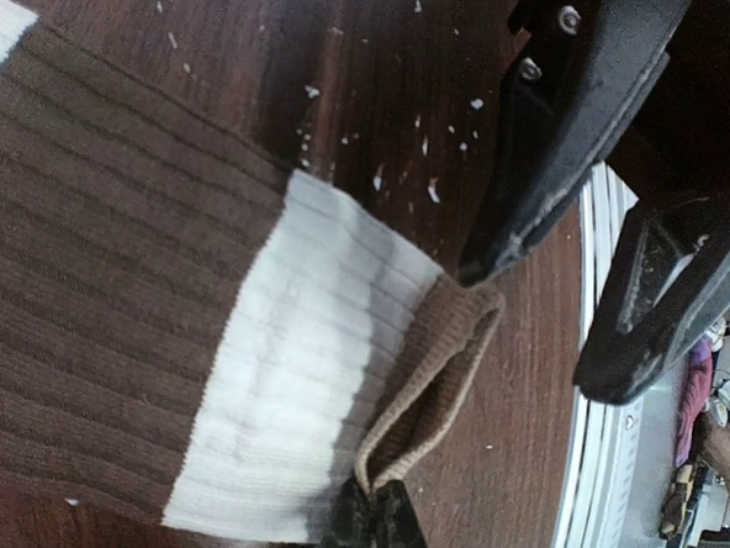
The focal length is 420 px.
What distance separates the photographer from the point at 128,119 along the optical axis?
6.7 cm

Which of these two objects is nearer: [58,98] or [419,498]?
[58,98]

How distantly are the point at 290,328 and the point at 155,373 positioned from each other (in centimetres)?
2.8

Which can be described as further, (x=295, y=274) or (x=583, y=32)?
(x=295, y=274)

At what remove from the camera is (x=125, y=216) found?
67 millimetres

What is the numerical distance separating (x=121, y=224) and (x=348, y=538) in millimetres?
71

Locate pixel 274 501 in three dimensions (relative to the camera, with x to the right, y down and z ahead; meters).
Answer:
(-0.019, 0.048, 0.078)

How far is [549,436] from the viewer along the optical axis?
0.161 meters

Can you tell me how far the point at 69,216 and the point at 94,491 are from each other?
0.050m

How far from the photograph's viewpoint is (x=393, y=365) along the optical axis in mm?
99

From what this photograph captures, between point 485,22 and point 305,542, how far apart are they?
0.192m

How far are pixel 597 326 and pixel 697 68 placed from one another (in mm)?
69

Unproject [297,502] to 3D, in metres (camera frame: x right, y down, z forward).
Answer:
(-0.015, 0.050, 0.081)

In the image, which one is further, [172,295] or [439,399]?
[439,399]

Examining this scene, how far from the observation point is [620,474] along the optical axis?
0.225 meters

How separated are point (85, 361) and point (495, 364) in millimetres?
120

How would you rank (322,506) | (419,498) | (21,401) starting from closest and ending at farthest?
(21,401) < (322,506) < (419,498)

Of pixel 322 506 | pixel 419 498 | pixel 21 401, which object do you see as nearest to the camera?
pixel 21 401

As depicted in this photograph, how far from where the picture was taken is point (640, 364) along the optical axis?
0.064 meters

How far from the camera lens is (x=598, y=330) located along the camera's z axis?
0.275ft

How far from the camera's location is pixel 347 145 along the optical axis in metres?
0.100

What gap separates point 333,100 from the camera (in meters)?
0.098

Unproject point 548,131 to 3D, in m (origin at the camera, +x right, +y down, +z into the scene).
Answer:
(0.030, -0.024, 0.062)
